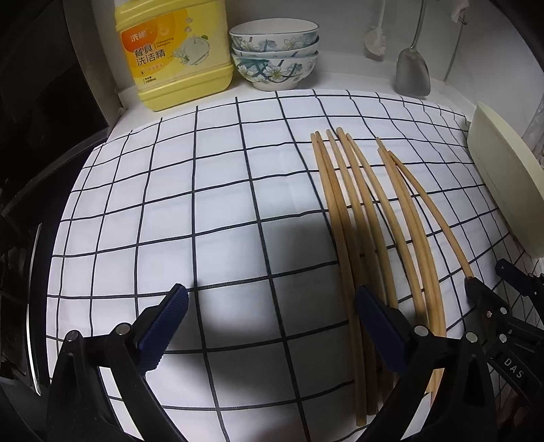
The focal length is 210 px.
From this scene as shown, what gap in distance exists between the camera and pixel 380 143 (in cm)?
18.5

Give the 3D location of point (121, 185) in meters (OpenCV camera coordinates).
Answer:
(-0.146, -0.041, 0.162)

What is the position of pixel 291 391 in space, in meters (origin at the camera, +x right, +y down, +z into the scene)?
(0.011, 0.092, 0.090)

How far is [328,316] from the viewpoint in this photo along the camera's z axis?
0.366 feet

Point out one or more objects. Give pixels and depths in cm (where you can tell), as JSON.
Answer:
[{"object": "yellow detergent bottle", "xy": [177, 54]}, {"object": "black-and-white checked cloth", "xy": [204, 190], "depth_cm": 15.7}]

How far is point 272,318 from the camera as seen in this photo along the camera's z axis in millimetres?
112

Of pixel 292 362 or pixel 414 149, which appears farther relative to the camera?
pixel 414 149

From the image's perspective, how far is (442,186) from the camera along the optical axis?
0.533ft

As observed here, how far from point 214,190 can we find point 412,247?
16.1cm

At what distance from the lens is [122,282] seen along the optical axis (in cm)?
11.9

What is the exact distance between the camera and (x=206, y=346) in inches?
4.06

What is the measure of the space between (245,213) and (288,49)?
0.197 meters

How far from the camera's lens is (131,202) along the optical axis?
0.153 metres

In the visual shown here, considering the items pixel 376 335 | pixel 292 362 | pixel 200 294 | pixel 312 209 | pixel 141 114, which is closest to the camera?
pixel 376 335

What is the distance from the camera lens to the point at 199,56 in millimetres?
182

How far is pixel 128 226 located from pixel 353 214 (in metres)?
0.177

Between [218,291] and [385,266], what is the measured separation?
10.9cm
